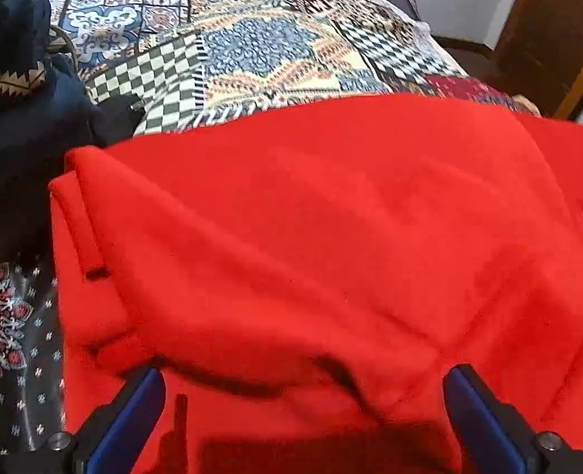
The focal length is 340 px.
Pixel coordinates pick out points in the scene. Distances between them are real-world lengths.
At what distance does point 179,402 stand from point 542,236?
0.204 meters

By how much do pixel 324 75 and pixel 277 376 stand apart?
9.84 inches

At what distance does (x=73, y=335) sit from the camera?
0.131 meters

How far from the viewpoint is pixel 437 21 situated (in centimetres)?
150.7

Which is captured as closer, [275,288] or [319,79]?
[275,288]

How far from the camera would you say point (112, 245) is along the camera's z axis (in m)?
0.135

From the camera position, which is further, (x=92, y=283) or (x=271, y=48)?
(x=271, y=48)

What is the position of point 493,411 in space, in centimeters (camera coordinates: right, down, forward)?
(5.2, 4.3, 6.8)

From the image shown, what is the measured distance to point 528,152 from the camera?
19.9 cm

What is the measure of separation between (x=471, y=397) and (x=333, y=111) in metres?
0.171

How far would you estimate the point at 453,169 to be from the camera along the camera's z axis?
172 millimetres

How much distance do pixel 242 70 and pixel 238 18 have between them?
0.125 meters

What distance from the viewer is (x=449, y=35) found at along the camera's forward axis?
160.6 cm

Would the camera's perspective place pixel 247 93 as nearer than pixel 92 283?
No

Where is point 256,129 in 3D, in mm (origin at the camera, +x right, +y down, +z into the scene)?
(-20, -60, 185)

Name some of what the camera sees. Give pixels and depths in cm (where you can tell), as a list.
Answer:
- patchwork bedspread (248, 30): 32.7 cm
- wooden door (578, 2)
- large red garment (332, 226): 14.4 cm

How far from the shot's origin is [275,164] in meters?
0.161

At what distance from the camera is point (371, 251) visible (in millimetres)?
138
